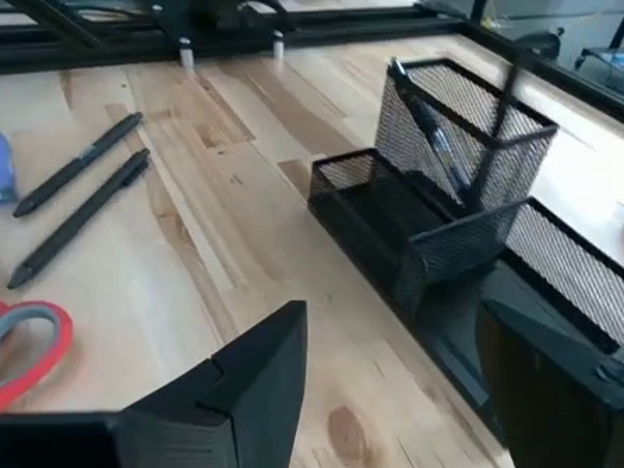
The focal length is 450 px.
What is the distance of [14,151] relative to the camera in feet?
1.173

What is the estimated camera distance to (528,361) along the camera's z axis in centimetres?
7.6

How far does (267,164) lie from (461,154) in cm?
17.0

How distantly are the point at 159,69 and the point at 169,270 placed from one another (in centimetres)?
29.0

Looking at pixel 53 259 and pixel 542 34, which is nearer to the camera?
pixel 53 259

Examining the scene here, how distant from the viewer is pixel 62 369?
22.8cm

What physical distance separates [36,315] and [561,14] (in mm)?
4625

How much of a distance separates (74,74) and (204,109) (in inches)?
5.45

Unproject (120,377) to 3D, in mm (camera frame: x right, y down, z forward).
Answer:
(-92, 70, 226)

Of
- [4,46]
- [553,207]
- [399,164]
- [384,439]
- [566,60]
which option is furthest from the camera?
[566,60]

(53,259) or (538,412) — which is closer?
(538,412)

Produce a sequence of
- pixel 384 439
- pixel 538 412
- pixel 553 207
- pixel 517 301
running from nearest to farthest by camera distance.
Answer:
pixel 538 412 → pixel 384 439 → pixel 517 301 → pixel 553 207

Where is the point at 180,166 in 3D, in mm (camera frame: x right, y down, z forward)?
(-100, -52, 360)

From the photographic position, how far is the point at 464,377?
0.762 feet

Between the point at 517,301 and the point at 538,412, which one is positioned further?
the point at 517,301

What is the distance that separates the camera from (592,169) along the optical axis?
0.412 metres

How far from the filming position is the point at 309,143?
403mm

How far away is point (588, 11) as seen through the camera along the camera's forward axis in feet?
12.361

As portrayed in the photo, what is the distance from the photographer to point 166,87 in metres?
0.456

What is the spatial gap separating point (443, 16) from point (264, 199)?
0.513 meters

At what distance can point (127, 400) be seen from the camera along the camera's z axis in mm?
218

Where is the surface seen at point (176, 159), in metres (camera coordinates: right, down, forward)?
(-0.105, -0.058, 0.367)

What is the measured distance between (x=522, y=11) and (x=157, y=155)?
4.234 m
